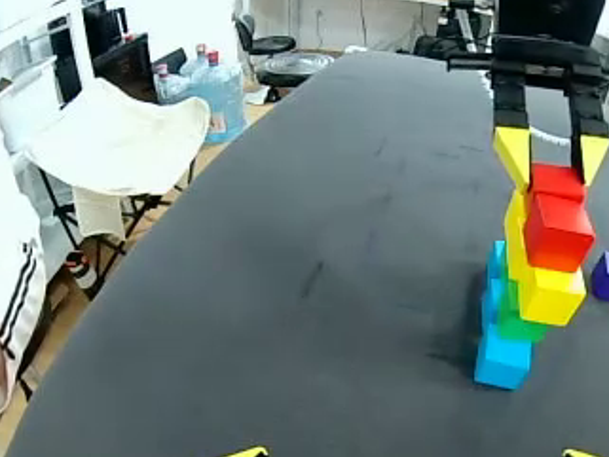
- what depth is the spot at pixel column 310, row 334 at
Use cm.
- That's 28.0 centimeters.
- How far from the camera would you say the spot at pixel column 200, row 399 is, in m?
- Around 0.249 meters.
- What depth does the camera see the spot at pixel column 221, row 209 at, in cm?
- I'd estimate 40.3 centimeters.
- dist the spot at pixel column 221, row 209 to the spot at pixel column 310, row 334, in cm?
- My estimate is 17.9 centimeters.
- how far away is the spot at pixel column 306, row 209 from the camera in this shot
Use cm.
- Approximately 38.9 centimeters.
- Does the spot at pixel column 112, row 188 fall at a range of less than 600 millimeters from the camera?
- Nope
